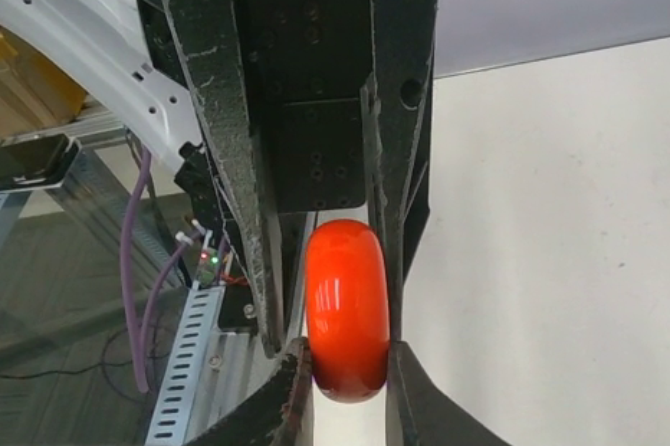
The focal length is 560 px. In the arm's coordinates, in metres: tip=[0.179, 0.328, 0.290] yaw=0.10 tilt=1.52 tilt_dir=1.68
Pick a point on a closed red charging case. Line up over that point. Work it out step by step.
Closed red charging case: at (350, 310)
Spot straight below the gripper: (353, 350)
Offset right in the picture ≈ 0.006 m
Offset up in the picture ≈ -0.003 m
Picture right, in the arm's axes = (cos(yaw), sin(yaw)) = (cos(0.10), sin(0.10)) = (0.995, 0.100)
Picture up, in the arm's axes = (-sin(yaw), cos(yaw)) = (-0.100, 0.995)
Move = offset right × picture right + offset up × picture up = 0.006 × (0.995, 0.100) + (-0.003) × (-0.100, 0.995) = (0.006, -0.002) m
New position = tip + move = (0.179, 0.328) + (0.006, -0.002) = (0.185, 0.326) m
Distance to move = √(0.006² + (-0.002)²) = 0.006 m
Lined up to begin with (within 0.02 m)? 0.006 < 0.02, so yes
